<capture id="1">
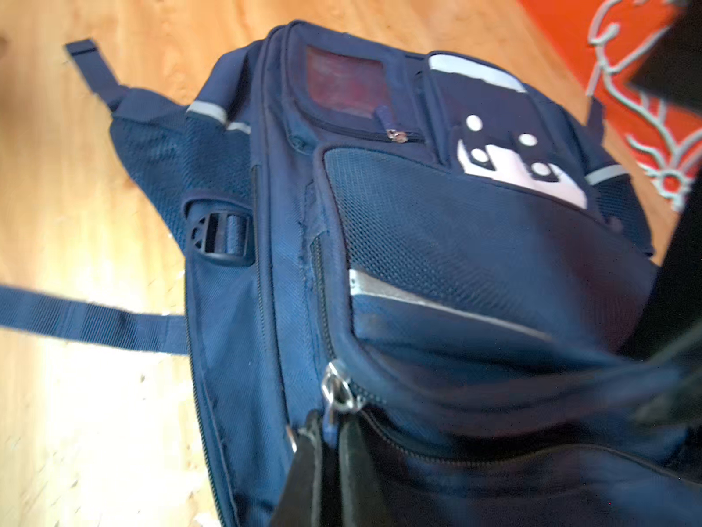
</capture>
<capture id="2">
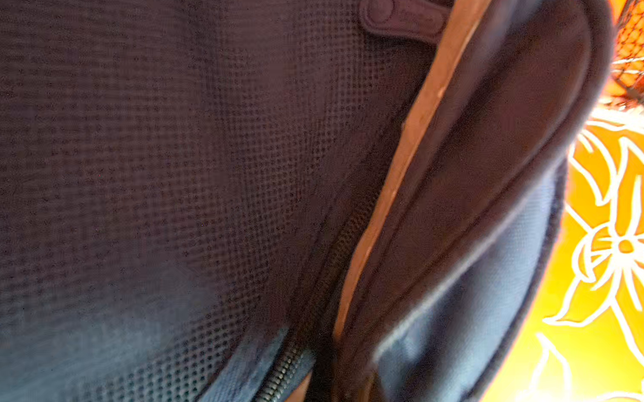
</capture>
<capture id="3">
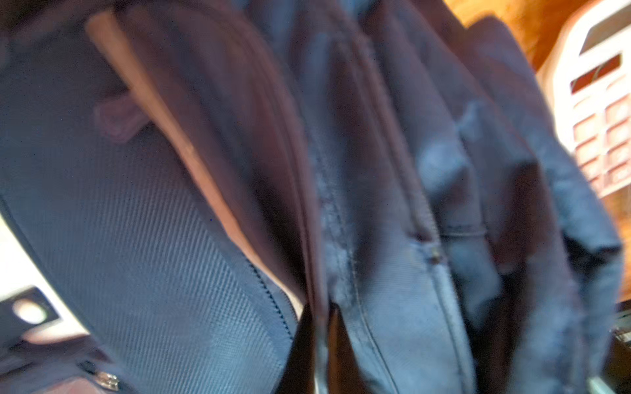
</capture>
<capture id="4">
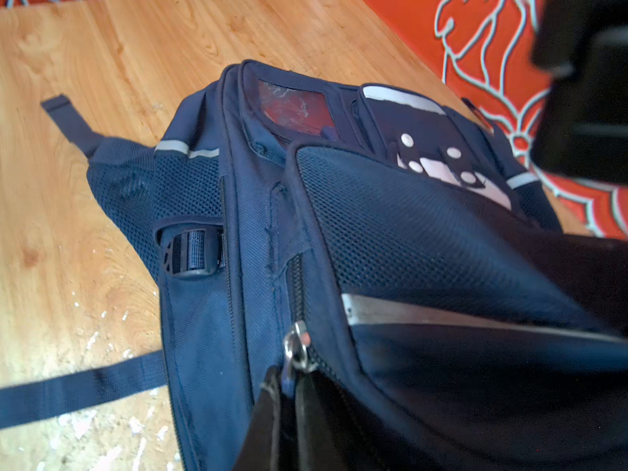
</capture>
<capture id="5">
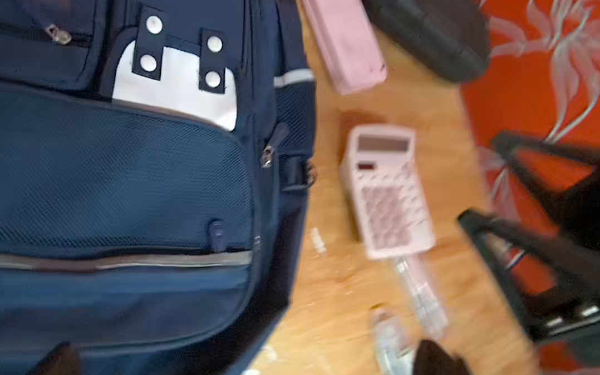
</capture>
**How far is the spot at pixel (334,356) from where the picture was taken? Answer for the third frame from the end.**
7 centimetres

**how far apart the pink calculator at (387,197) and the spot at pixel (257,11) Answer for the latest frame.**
25 centimetres

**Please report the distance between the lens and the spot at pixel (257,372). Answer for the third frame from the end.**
12 centimetres

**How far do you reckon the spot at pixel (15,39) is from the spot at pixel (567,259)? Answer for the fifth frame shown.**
36 centimetres

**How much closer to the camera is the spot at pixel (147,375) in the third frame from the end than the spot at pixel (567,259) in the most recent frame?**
9 centimetres

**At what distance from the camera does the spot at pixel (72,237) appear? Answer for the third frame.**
10 centimetres

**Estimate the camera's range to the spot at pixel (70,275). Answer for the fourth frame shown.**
21 centimetres

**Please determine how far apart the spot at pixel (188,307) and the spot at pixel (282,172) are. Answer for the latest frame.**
15 centimetres

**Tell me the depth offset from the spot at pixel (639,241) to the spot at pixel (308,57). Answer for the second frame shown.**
-42 centimetres

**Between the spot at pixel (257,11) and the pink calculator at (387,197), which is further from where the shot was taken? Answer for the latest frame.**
the pink calculator at (387,197)

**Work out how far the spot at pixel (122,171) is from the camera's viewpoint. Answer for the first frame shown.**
23 centimetres

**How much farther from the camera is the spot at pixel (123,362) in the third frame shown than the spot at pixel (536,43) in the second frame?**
7 centimetres

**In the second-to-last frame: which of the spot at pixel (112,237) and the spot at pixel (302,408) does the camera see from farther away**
the spot at pixel (112,237)

